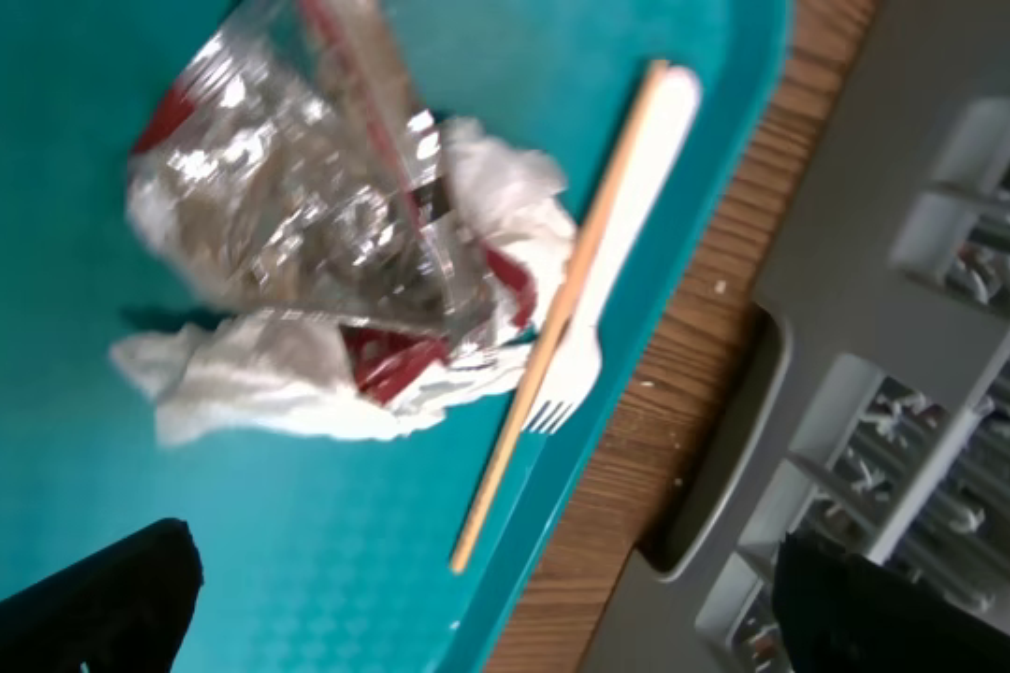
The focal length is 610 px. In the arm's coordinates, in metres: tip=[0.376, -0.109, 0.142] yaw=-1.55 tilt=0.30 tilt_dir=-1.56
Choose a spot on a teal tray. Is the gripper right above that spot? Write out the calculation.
Teal tray: pixel (30, 475)
Going straight down, the gripper lands at: (389, 310)
Gap right in the picture ≈ -0.130 m
Gap up in the picture ≈ -0.072 m
Picture right, in the arm's axes = (cos(yaw), sin(yaw)) = (cos(-1.55), sin(-1.55)) = (0.021, -1.000)
Picture up, in the arm's axes = (-sin(yaw), cos(yaw)) = (1.000, 0.021)
Move = gap right * picture right + gap up * picture up = -0.130 * (0.021, -1.000) + (-0.072) * (1.000, 0.021) = (-0.075, 0.128) m
Target = tip + move = (0.376, -0.109) + (-0.075, 0.128) = (0.301, 0.019) m
Length of the move = sqrt((-0.075)^2 + 0.128^2) = 0.148 m
Lined up (within 0.02 m)? 0.148 >= 0.02, so no
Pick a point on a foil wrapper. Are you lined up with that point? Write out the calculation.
Foil wrapper: pixel (288, 199)
Going straight down, the gripper lands at: (389, 310)
Gap right in the picture ≈ -0.024 m
Gap up in the picture ≈ 0.031 m
Picture right, in the arm's axes = (cos(yaw), sin(yaw)) = (cos(-1.55), sin(-1.55)) = (0.021, -1.000)
Picture up, in the arm's axes = (-sin(yaw), cos(yaw)) = (1.000, 0.021)
Move = gap right * picture right + gap up * picture up = -0.024 * (0.021, -1.000) + 0.031 * (1.000, 0.021) = (0.030, 0.025) m
Target = tip + move = (0.376, -0.109) + (0.030, 0.025) = (0.406, -0.084) m
Length of the move = sqrt(0.030^2 + 0.025^2) = 0.039 m
Lined up (within 0.02 m)? 0.039 >= 0.02, so no
